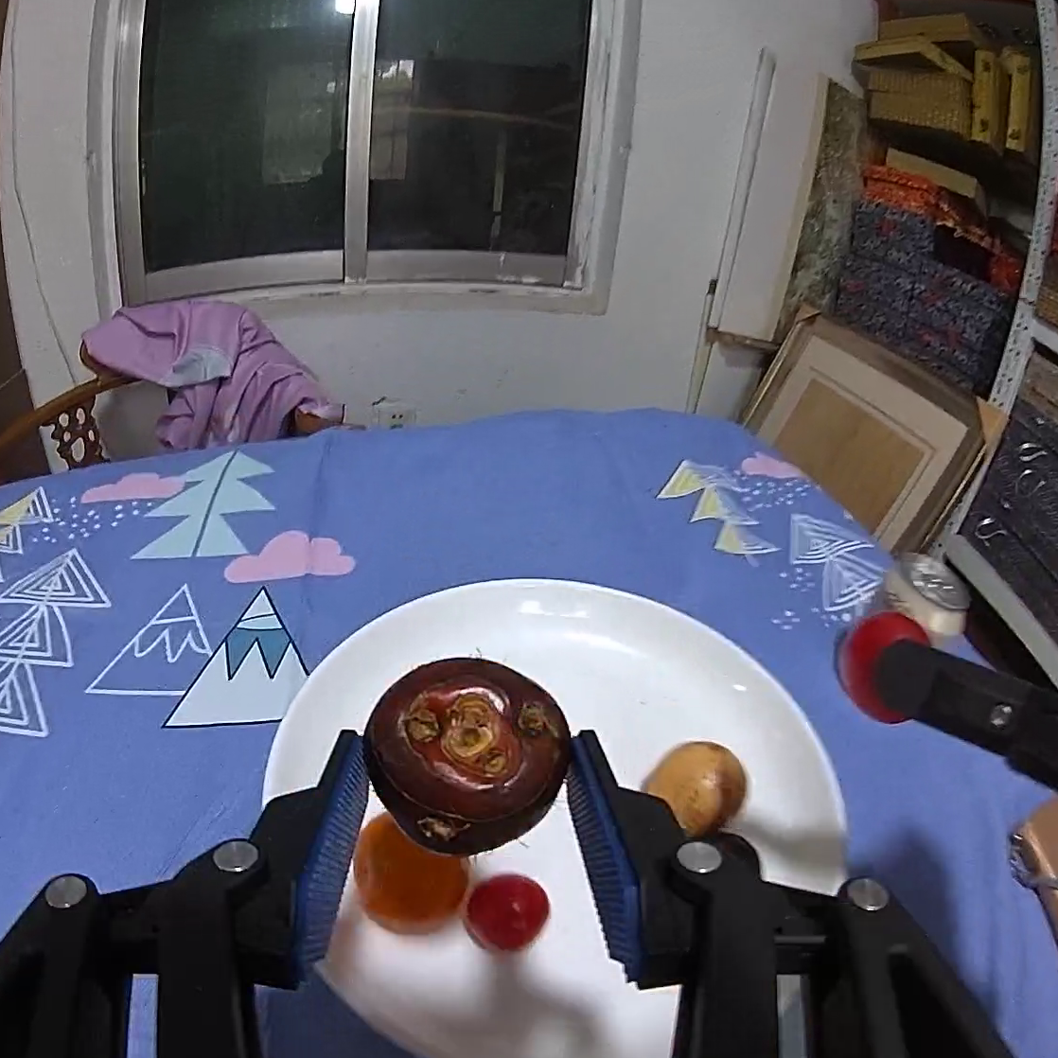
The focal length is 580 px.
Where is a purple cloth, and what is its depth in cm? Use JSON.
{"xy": [235, 379], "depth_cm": 87.2}
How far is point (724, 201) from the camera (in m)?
1.066
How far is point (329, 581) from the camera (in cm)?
36.6
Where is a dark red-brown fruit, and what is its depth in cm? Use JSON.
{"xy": [466, 742], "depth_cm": 11.0}
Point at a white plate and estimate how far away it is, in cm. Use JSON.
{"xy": [545, 1020], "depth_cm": 17.5}
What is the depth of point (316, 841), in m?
0.083
